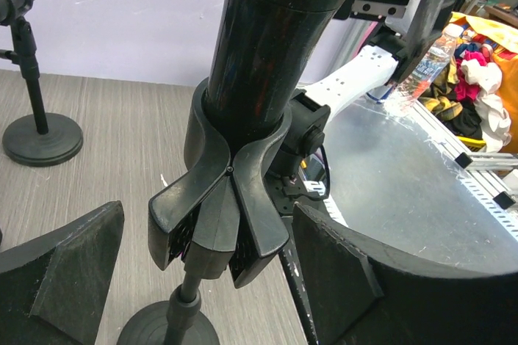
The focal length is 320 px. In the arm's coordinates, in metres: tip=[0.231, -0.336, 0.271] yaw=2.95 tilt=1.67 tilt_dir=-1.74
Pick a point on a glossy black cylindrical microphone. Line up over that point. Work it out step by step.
Glossy black cylindrical microphone: pixel (273, 22)
Spot straight below the gripper: (205, 208)
Error right in the image ≈ 0.010 m
Error up in the image ≈ 0.012 m
Image right, in the arm's axes = (cos(yaw), sin(yaw)) = (cos(2.95), sin(2.95)) = (-0.982, 0.190)
Image up, in the arm's axes = (-sin(yaw), cos(yaw)) = (-0.190, -0.982)
Move = error right × image right + error up × image up = 0.010 × (-0.982, 0.190) + 0.012 × (-0.190, -0.982) = (-0.012, -0.010) m
New position = tip + move = (0.231, -0.336) + (-0.012, -0.010) = (0.219, -0.346) m
Distance to move = √((-0.012)² + (-0.010)²) = 0.016 m
Lined up before moving (within 0.02 m)? 0.016 < 0.02, so yes
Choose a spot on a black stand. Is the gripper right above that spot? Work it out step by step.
Black stand: pixel (42, 137)
Spot straight below the gripper: (205, 208)
Error right in the image ≈ -0.224 m
Error up in the image ≈ 0.287 m
Image right, in the arm's axes = (cos(yaw), sin(yaw)) = (cos(2.95), sin(2.95)) = (-0.982, 0.190)
Image up, in the arm's axes = (-sin(yaw), cos(yaw)) = (-0.190, -0.982)
Move = error right × image right + error up × image up = -0.224 × (-0.982, 0.190) + 0.287 × (-0.190, -0.982) = (0.165, -0.324) m
New position = tip + move = (0.231, -0.336) + (0.165, -0.324) = (0.396, -0.660) m
Distance to move = √(0.165² + (-0.324)²) = 0.364 m
Lined up (within 0.02 m)? 0.364 ≥ 0.02, so no
